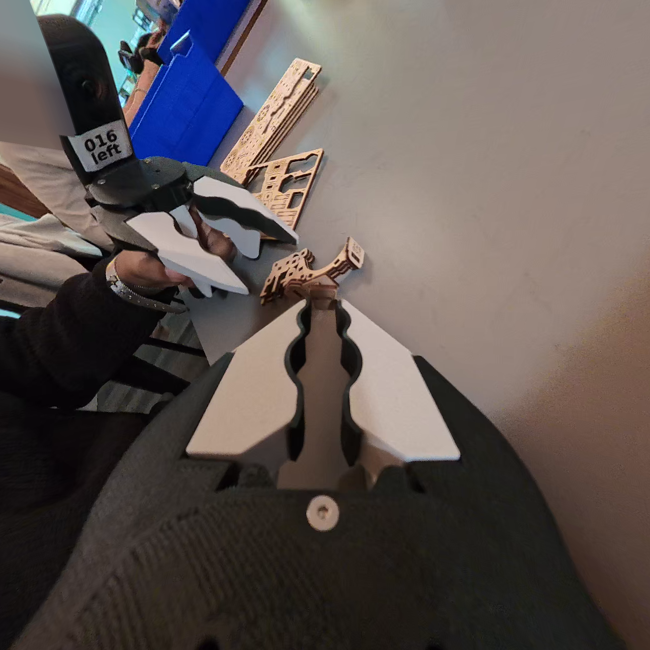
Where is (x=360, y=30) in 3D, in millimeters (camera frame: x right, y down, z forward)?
(37, -308, 285)

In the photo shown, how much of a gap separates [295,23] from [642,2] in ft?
1.58

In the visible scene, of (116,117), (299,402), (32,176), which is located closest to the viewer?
(299,402)

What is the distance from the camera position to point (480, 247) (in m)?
0.13

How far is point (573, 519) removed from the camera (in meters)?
0.09

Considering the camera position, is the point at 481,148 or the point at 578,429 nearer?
the point at 578,429

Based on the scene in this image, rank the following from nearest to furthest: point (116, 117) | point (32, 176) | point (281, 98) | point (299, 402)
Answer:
point (299, 402), point (116, 117), point (281, 98), point (32, 176)

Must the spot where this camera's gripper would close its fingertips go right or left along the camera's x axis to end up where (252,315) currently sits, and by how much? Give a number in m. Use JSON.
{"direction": "left", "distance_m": 0.064}

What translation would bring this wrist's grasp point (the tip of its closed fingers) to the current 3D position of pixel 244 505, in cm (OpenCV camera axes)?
(-1.5, 4.8, -10.2)

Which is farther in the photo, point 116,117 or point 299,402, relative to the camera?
point 116,117

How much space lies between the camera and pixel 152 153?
42.8 centimetres

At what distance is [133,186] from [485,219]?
244mm

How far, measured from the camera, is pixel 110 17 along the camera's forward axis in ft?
12.59

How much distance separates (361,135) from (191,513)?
26.5 centimetres

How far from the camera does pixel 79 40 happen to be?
154 mm

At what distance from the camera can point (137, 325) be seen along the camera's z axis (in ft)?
1.08

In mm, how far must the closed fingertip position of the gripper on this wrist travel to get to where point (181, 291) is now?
285

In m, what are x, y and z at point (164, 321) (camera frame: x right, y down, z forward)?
(-1.274, -0.028, 2.168)

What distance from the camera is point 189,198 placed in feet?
0.76

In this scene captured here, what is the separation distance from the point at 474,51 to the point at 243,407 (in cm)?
25.6

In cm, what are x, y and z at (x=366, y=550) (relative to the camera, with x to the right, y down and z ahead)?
(0.7, 3.8, 4.5)

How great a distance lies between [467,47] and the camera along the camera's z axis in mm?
183

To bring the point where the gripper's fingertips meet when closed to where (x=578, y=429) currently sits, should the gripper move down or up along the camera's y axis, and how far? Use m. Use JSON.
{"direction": "down", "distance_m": 0.050}

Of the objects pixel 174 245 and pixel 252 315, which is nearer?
pixel 174 245

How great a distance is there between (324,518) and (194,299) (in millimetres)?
327

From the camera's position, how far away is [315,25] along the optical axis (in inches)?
14.59

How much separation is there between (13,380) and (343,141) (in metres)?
0.41
